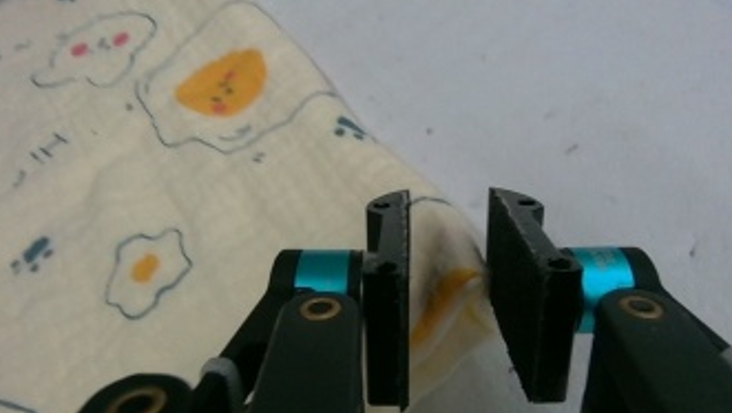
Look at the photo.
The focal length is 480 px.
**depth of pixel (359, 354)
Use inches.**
2.4 in

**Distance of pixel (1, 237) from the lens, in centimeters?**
18.8 cm

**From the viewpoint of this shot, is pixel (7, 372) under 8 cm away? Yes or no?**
no

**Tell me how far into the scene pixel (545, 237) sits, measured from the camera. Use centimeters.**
7.9 cm

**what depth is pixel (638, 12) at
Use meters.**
0.158 m

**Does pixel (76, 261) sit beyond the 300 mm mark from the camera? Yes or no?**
no

